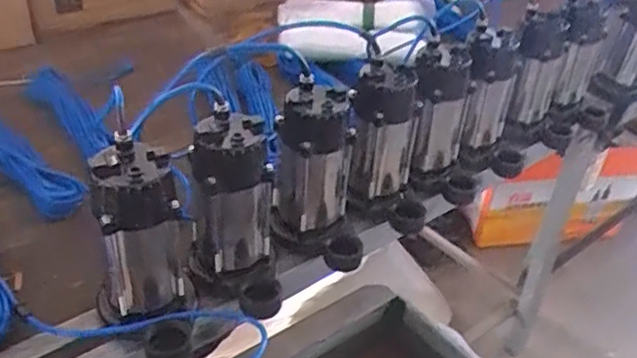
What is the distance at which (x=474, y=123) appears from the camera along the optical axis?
1.057 metres

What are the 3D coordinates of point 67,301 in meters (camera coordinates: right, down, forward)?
(-0.340, 0.165, 0.860)

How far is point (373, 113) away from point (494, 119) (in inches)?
11.05

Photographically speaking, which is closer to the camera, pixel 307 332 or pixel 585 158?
pixel 307 332

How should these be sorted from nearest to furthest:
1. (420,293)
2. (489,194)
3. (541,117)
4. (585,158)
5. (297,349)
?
1. (297,349)
2. (541,117)
3. (585,158)
4. (420,293)
5. (489,194)

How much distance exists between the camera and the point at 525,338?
1.683 meters

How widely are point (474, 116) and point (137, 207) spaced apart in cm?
59.4

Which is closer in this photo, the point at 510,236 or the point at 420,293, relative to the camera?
the point at 420,293

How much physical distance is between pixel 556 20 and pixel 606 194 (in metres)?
0.987

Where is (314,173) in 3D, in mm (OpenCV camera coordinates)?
(-6, -7, 867)

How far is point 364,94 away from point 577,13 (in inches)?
19.34

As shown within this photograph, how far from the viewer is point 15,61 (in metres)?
1.232

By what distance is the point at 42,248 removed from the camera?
0.913 m

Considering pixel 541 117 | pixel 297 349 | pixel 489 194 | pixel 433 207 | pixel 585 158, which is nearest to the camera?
pixel 297 349

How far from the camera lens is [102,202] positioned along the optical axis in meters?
0.684

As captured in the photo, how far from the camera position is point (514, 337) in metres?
1.680

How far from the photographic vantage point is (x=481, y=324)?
1.688 m

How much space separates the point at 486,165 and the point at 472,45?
226 millimetres

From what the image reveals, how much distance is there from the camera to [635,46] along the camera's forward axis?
1289 millimetres

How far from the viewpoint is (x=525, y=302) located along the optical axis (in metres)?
1.667

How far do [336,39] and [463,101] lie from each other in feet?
1.235

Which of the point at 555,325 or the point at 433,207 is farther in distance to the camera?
the point at 555,325

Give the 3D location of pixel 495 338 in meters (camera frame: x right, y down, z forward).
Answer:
(0.466, 0.420, 1.675)
